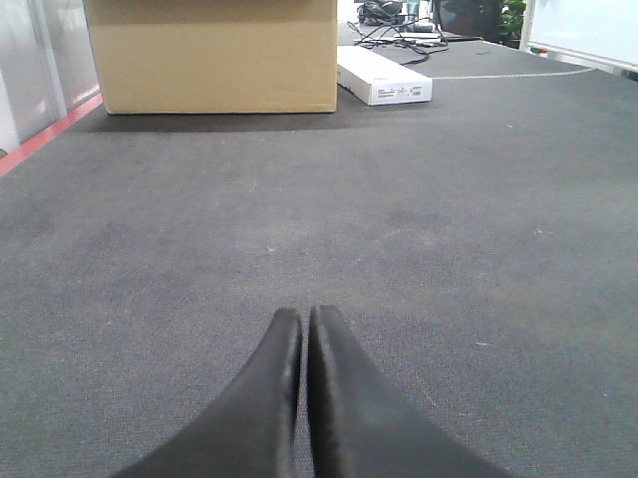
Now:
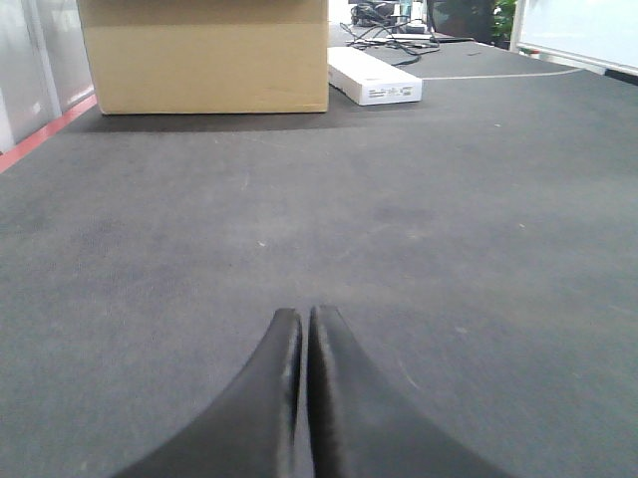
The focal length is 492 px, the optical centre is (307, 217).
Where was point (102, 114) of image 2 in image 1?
[108, 113]
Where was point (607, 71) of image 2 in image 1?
[621, 71]
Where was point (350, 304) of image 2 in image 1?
[364, 314]
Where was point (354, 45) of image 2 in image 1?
[361, 44]
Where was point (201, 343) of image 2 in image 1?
[209, 355]
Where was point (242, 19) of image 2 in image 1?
[250, 17]
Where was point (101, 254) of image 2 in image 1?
[105, 259]
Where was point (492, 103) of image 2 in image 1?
[505, 103]
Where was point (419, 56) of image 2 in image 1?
[427, 55]
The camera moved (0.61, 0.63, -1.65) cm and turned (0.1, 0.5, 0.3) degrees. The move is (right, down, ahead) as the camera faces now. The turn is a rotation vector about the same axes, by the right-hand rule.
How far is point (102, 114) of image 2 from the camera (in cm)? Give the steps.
In image 1: (108, 113)
Lens distortion: small
Corrected for the turn = (108, 113) rotated by (-0.1, -0.5, -0.3) degrees = (103, 115)
Disparity in x = 103 - 102 = 1 px, too small to triangulate
Estimated depth ~ 99.2 cm
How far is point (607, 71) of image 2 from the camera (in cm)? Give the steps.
In image 1: (621, 71)
Lens distortion: small
Corrected for the turn = (621, 71) rotated by (-0.1, -0.5, -0.3) degrees = (614, 71)
Disparity in x = 614 - 607 = 7 px, too small to triangulate
Estimated depth ~ 132.6 cm
